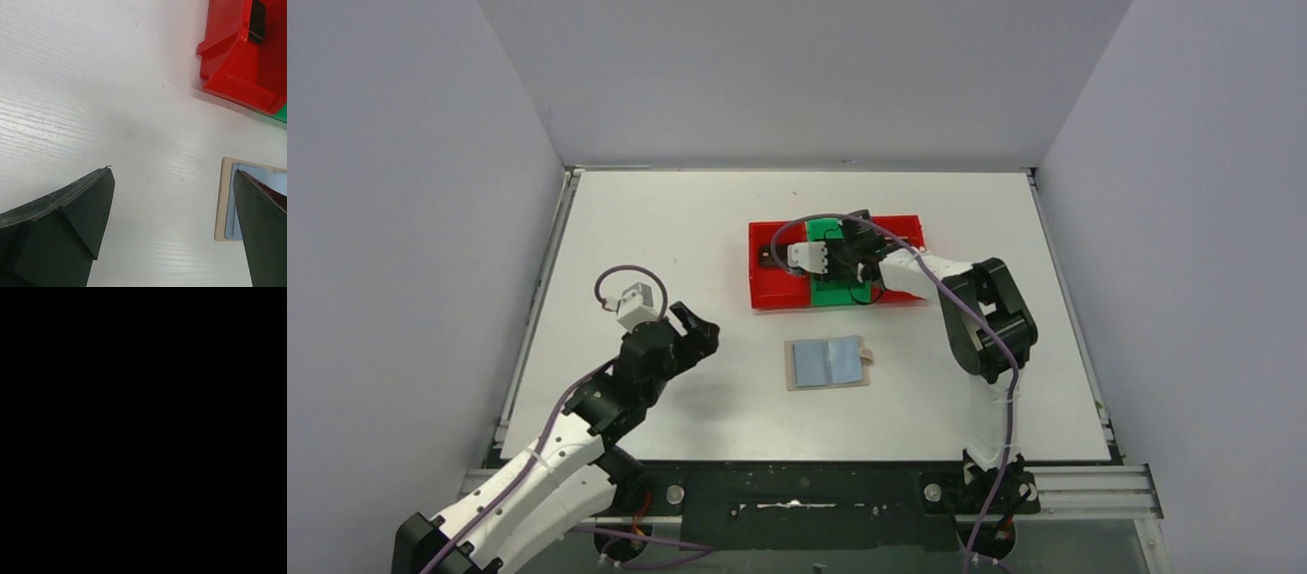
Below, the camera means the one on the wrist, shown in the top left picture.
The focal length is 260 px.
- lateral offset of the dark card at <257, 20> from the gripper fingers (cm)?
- Just about 11.1 cm to the right.
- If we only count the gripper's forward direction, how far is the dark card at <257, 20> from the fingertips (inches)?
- Approximately 11.4 in.
